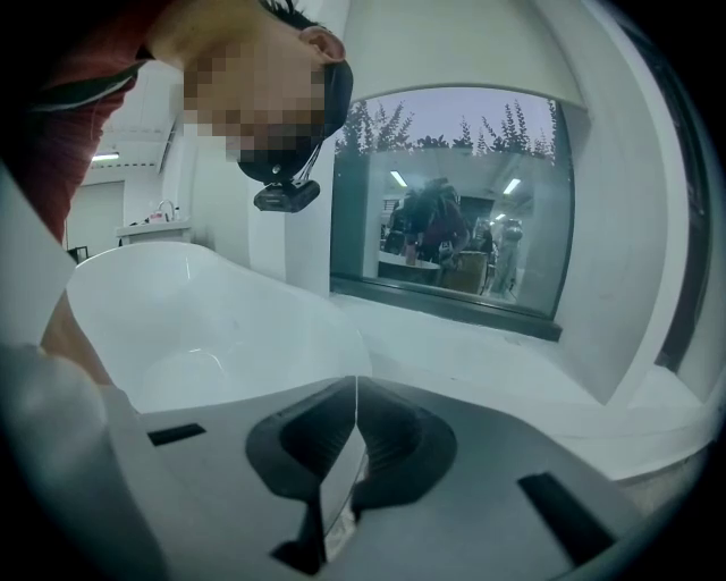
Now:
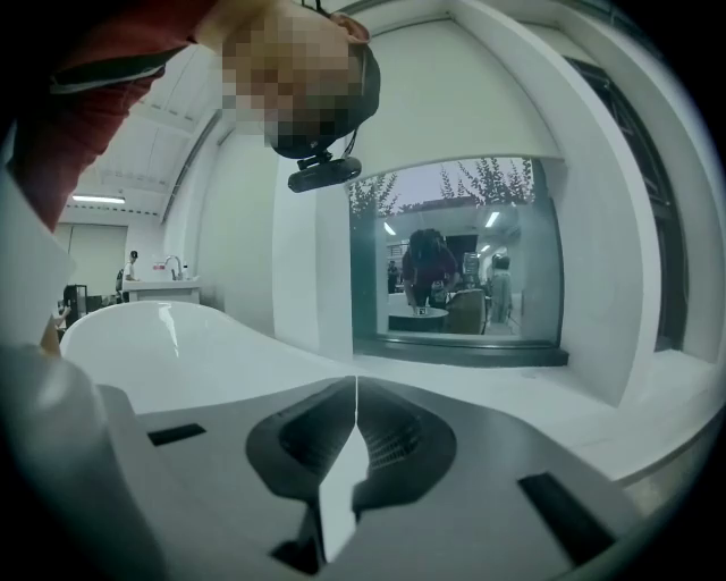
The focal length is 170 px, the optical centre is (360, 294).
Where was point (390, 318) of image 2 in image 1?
[380, 264]
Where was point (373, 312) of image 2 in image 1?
[360, 254]
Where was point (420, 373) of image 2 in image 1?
[394, 317]
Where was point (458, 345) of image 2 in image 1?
[444, 297]
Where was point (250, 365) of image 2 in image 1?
[227, 296]
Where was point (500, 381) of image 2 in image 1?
[480, 341]
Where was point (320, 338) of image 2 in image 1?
[289, 266]
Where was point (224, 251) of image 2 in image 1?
[216, 189]
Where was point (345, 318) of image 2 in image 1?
[323, 251]
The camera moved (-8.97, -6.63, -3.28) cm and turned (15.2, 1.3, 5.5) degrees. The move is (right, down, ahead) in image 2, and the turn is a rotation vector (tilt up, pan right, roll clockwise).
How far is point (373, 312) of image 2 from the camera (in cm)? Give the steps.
In image 1: (360, 254)
Lens distortion: small
Corrected for the turn = (360, 254) rotated by (-15.2, -1.3, -5.5) degrees = (355, 300)
Shift in x = 355 − 373 = -18 px
Pixels from centre = 355 − 360 = -5 px
Depth = (focal length × move right − pixels from centre × move ahead) ÷ shift = (170 × (-8.97) − (-5) × (-3.28)) ÷ (-18) = (-1524.9 − 16.4) ÷ (-18) = -1541.3 ÷ (-18) = 85.6 cm
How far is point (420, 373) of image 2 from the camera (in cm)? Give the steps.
In image 1: (394, 317)
Lens distortion: too large to triangulate
Depth by eye ≈ 51.6 cm
